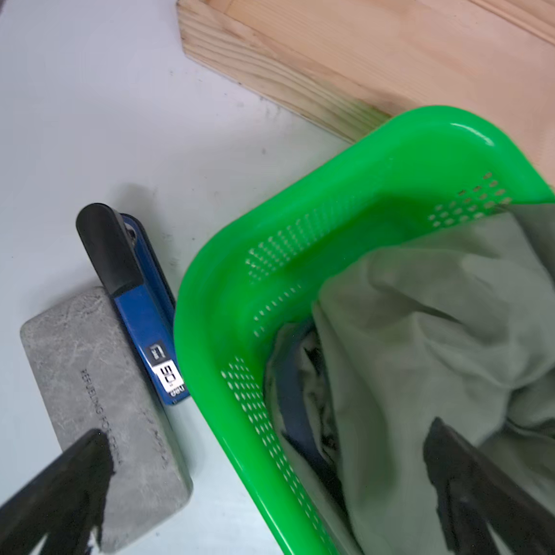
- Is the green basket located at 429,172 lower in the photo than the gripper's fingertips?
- No.
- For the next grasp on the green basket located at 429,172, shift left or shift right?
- Easy: right.
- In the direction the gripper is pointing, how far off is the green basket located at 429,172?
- 20.5 centimetres.
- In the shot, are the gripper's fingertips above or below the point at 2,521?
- The gripper's fingertips appear above the point at 2,521 in the shot.
